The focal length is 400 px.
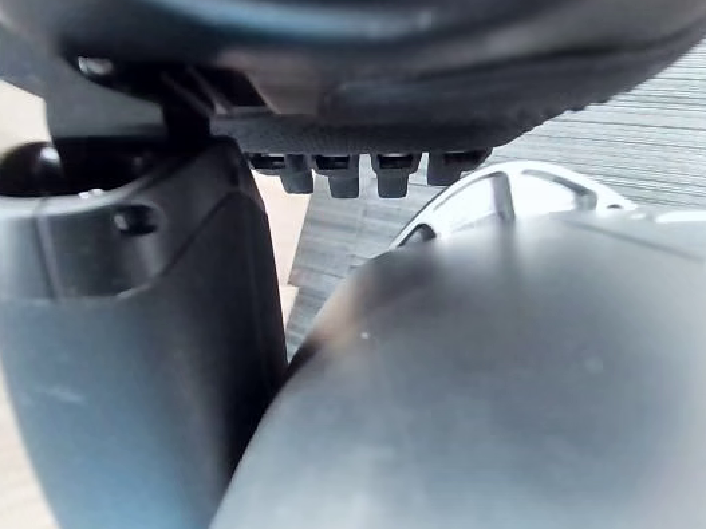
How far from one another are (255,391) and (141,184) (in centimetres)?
3.6

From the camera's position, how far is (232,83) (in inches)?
2.09

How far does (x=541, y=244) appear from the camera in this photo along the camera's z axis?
4.01 inches

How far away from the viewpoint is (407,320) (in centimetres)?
7.7

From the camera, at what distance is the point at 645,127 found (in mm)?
543

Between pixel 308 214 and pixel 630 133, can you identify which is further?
pixel 308 214

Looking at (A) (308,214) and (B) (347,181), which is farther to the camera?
(A) (308,214)

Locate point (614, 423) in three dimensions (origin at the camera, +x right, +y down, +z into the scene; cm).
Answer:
(3.3, 2.0, 5.2)

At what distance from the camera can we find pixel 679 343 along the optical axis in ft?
0.211

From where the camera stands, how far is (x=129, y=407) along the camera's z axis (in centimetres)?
5.4

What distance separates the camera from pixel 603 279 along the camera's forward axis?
81mm

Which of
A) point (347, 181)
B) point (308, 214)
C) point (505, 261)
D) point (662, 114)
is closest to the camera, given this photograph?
point (505, 261)

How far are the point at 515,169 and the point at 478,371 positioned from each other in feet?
0.528

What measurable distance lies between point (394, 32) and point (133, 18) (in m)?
0.028

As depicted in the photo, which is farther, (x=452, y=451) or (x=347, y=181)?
(x=347, y=181)

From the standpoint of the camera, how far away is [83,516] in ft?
0.208

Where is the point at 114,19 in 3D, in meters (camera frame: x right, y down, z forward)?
(-0.025, -0.026, 0.042)

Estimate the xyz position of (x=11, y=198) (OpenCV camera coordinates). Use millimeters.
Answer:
(-39, -8, 46)

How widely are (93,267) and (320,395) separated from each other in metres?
0.037

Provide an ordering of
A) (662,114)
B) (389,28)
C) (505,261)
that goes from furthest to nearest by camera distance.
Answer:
(662,114) > (505,261) > (389,28)

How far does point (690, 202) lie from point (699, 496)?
625 millimetres

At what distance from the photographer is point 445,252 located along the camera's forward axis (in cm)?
10.3
